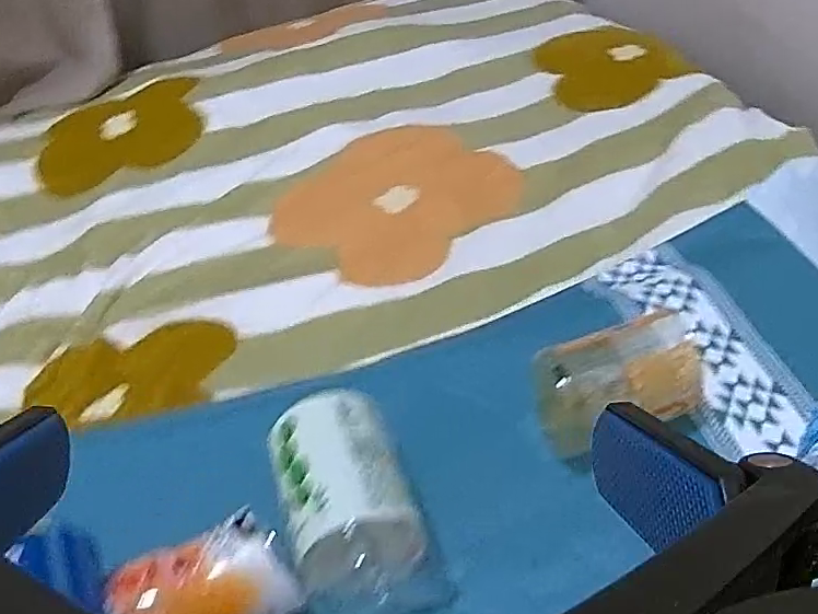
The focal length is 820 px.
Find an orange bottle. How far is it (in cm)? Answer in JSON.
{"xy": [200, 586], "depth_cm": 34.0}
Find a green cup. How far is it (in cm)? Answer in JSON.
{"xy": [353, 487], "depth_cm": 36.2}
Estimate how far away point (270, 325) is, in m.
0.821
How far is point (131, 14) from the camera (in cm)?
141.9
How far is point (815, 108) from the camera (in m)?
0.955
